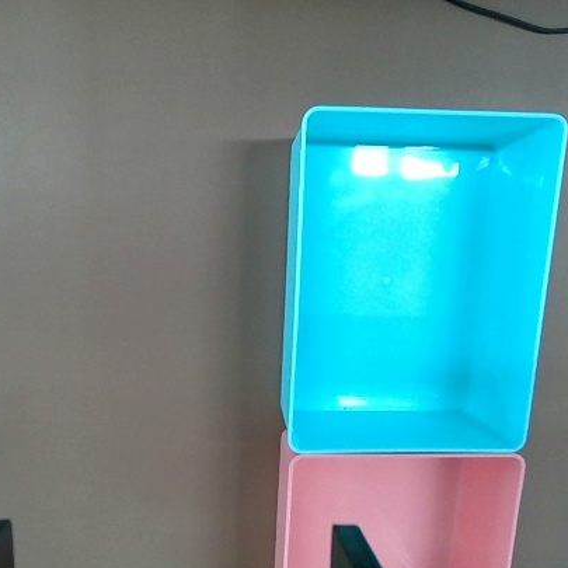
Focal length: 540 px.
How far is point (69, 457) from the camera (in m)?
0.629
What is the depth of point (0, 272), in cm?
58.5
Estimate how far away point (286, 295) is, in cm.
58.1
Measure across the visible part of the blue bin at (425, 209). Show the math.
True size ≈ 32.2 cm
Edge pixels: (415, 451), (430, 109)
Size in pixels = √((430 − 415)² + (451 − 109)²) = 342 px
